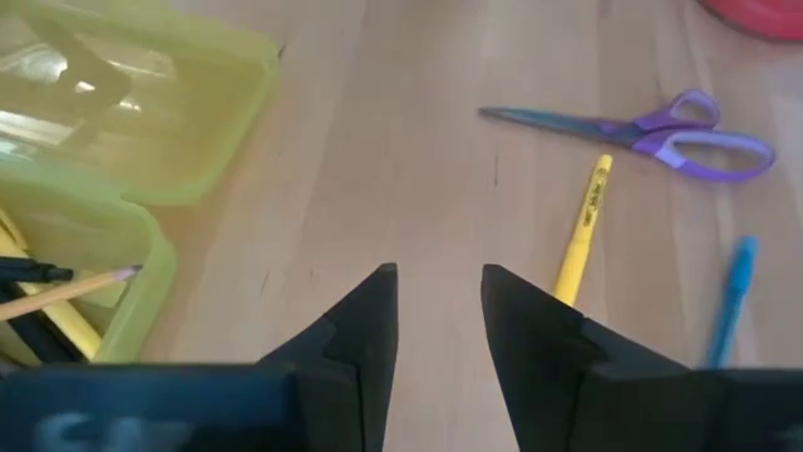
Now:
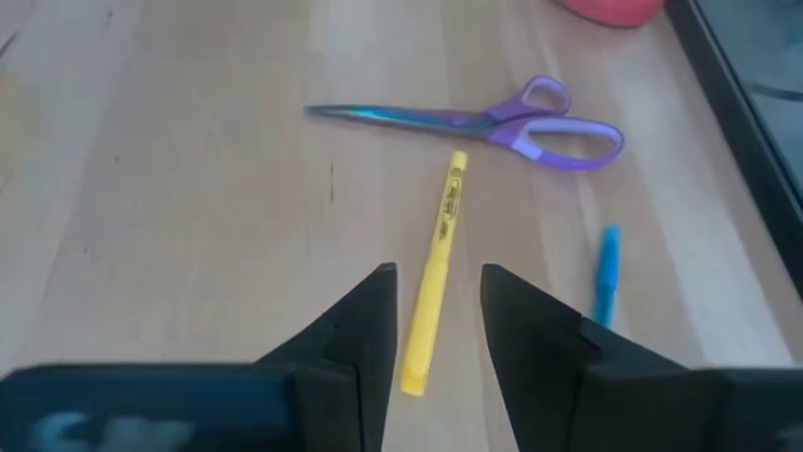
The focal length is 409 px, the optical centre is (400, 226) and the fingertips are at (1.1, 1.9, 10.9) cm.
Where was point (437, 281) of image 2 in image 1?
[578, 261]
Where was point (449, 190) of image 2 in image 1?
[595, 186]
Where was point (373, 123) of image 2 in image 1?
[533, 126]
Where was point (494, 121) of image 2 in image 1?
[641, 131]
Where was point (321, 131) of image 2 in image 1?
[489, 129]
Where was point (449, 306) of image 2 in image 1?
[586, 283]
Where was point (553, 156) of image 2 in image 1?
[696, 166]
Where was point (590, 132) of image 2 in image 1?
[736, 146]
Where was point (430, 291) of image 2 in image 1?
[572, 269]
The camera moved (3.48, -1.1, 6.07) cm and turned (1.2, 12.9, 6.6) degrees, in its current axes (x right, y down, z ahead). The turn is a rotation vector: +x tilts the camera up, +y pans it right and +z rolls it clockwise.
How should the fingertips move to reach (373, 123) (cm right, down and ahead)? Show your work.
Match in image 1: (533, 126)
Lens distortion: small
With the camera's turn undone = (533, 126) rotated by (-1.2, -12.9, -6.6) degrees = (425, 130)
Parallax in x = 425 - 373 = 52 px
Pixels from centre = 425 - 400 = 25 px
Depth = (focal length * move right - pixels from centre * move ahead) / parallax = (409 * 3.48 - 25 * 6.07) / 52 = (1423.32 - 151.75) / 52 = 1271.57 / 52 = 24.5 cm
Right of the camera = (x - centre x) * depth / focal length = (373 - 400) * 24.5 / 409 = -1.6 cm
Down from the camera = (y - centre y) * depth / focal length = (123 - 226) * 24.5 / 409 = -6.2 cm
From the fingertips = (right, down, depth) - fingertips = (-1.6, -6.2, 24.5) - (1.1, 1.9, 10.9) = (-2.7, -8.1, 13.6) cm
Between the fingers? no
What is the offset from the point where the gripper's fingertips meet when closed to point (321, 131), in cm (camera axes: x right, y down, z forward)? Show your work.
Match in image 1: (489, 129)
Lens distortion: small
With the camera's turn undone = (489, 129) rotated by (-1.2, -12.9, -6.6) degrees = (385, 136)
Parallax in x = 385 - 321 = 64 px
Pixels from centre = 385 - 400 = -15 px
Depth = (focal length * move right - pixels from centre * move ahead) / parallax = (409 * 3.48 - (-15) * 6.07) / 64 = (1423.32 - (-91.05)) / 64 = 1514.37 / 64 = 23.7 cm
Right of the camera = (x - centre x) * depth / focal length = (321 - 400) * 23.7 / 409 = -4.6 cm
Down from the camera = (y - centre y) * depth / focal length = (131 - 226) * 23.7 / 409 = -5.5 cm
From the fingertips = (right, down, depth) - fingertips = (-4.6, -5.5, 23.7) - (1.1, 1.9, 10.9) = (-5.7, -7.4, 12.8) cm
Between the fingers? no
